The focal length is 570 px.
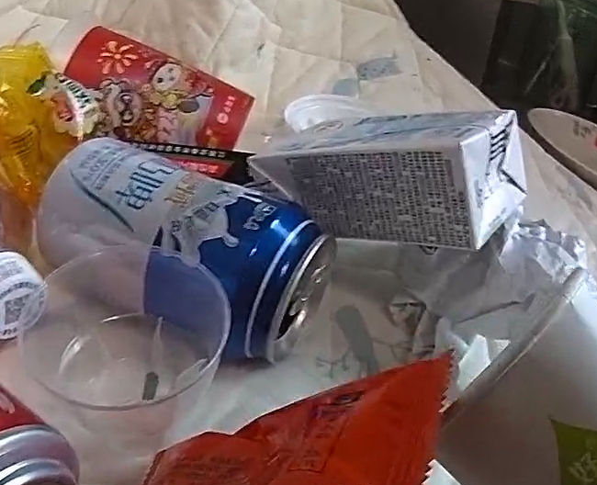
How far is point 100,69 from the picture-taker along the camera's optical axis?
0.289 metres

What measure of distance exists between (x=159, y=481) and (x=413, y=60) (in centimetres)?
43.8

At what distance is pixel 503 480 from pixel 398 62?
0.414 meters

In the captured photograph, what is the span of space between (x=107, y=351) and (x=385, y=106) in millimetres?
313

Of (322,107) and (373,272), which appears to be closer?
(373,272)

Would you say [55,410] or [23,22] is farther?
[23,22]

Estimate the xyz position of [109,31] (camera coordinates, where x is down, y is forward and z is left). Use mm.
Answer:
(-129, 306, 104)

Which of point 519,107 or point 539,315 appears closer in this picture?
point 539,315

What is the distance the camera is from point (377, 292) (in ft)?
0.890

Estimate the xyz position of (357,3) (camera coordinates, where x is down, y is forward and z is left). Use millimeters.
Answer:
(-218, 480, -59)

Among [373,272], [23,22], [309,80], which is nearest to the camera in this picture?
[373,272]

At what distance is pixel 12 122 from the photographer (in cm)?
25.6

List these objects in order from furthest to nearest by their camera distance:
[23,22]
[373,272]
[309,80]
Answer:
[309,80], [23,22], [373,272]

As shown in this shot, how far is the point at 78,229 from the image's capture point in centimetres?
20.4

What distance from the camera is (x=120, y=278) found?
199 millimetres

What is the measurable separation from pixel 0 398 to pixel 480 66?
66.5cm

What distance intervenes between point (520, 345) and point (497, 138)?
12.5cm

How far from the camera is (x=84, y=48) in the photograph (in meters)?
0.288

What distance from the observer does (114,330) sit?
21.0 centimetres

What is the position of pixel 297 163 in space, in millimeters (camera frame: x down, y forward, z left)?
(-34, 245, 0)

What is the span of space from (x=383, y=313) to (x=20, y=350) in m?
0.160

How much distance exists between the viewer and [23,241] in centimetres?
21.1

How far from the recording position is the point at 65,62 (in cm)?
28.3
